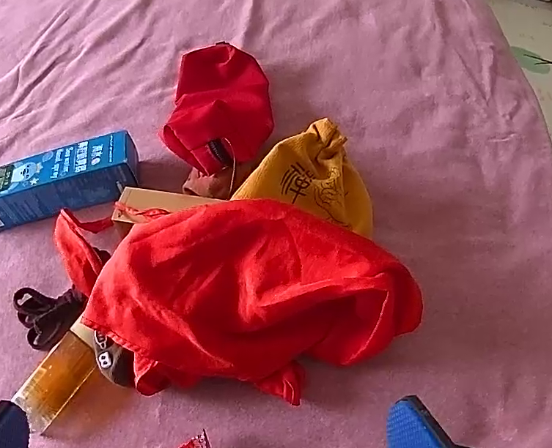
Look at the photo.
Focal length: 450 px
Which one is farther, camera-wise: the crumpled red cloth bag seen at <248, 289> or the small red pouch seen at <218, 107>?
the small red pouch
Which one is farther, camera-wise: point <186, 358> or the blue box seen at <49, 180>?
the blue box seen at <49, 180>
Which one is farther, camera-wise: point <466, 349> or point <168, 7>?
point <168, 7>
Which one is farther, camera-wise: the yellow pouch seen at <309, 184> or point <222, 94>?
point <222, 94>
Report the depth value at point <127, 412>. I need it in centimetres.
about 29.9cm
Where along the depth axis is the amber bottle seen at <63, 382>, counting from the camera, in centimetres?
about 29.5cm
